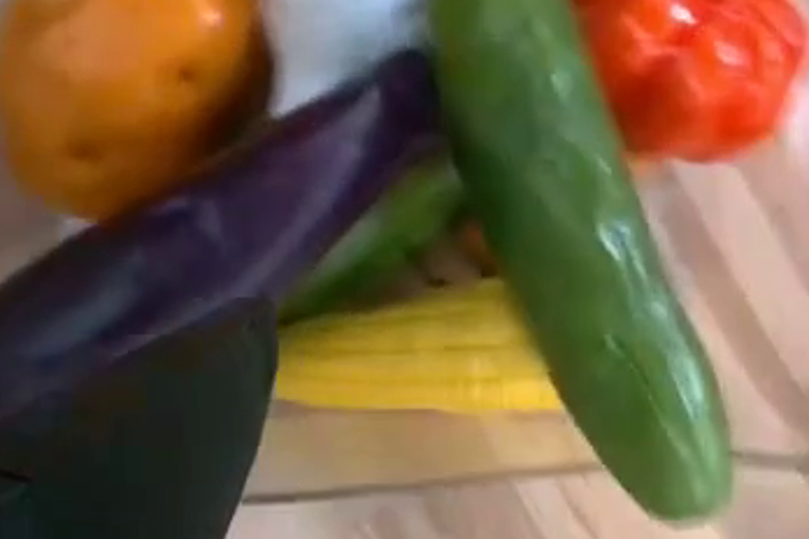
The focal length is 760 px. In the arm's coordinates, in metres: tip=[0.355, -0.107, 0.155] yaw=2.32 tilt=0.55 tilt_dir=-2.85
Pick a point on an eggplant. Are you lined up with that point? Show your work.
Eggplant: pixel (219, 245)
Spot straight below the gripper: (427, 311)
Gap right in the picture ≈ -0.056 m
Gap up in the picture ≈ 0.016 m
Picture right, in the arm's axes = (cos(yaw), sin(yaw)) = (cos(2.32), sin(2.32)) = (-0.681, 0.732)
Picture up, in the arm's axes = (-sin(yaw), cos(yaw)) = (-0.732, -0.681)
Move = gap right · picture right + gap up · picture up = -0.056 · (-0.681, 0.732) + 0.016 · (-0.732, -0.681) = (0.026, -0.052) m
Target = tip + move = (0.355, -0.107) + (0.026, -0.052) = (0.381, -0.159) m
Length of the move = √(0.026² + (-0.052)²) = 0.058 m
Lined up (within 0.02 m)? 0.058 ≥ 0.02, so no
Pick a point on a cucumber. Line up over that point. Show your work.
Cucumber: pixel (531, 128)
Spot straight below the gripper: (427, 311)
Gap right in the picture ≈ 0.015 m
Gap up in the picture ≈ 0.044 m
Picture right, in the arm's axes = (cos(yaw), sin(yaw)) = (cos(2.32), sin(2.32)) = (-0.681, 0.732)
Picture up, in the arm's axes = (-sin(yaw), cos(yaw)) = (-0.732, -0.681)
Move = gap right · picture right + gap up · picture up = 0.015 · (-0.681, 0.732) + 0.044 · (-0.732, -0.681) = (-0.042, -0.019) m
Target = tip + move = (0.355, -0.107) + (-0.042, -0.019) = (0.313, -0.126) m
Length of the move = √((-0.042)² + (-0.019)²) = 0.046 m
Lined up already (within 0.02 m)? 0.046 ≥ 0.02, so no
